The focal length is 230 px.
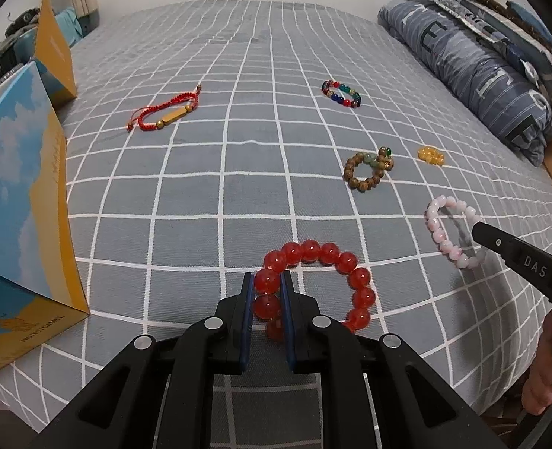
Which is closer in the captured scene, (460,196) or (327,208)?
(327,208)

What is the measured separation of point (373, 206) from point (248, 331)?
0.141 m

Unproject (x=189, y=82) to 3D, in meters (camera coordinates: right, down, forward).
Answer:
(-0.115, -0.194, 0.253)

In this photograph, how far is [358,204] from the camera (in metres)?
0.172

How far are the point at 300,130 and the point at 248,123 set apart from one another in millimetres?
51

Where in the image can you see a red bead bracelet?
(342, 260)

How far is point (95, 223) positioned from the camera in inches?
5.35

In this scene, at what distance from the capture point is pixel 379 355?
6.2 cm

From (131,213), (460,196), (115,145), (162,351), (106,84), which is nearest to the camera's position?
(162,351)

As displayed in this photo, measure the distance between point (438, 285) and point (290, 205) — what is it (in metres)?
0.135

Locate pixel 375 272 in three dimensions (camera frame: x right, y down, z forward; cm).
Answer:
(6.8, 3.3, 14.5)

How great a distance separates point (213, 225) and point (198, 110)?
0.145m

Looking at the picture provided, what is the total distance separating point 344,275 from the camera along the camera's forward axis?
14.3cm

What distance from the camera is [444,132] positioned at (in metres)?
0.285

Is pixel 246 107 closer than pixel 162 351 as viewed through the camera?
No

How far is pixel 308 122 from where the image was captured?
218 mm

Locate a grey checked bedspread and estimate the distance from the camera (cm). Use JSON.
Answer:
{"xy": [192, 189], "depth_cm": 16.0}

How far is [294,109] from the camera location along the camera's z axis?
0.231 metres

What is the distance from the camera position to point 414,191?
19.0cm
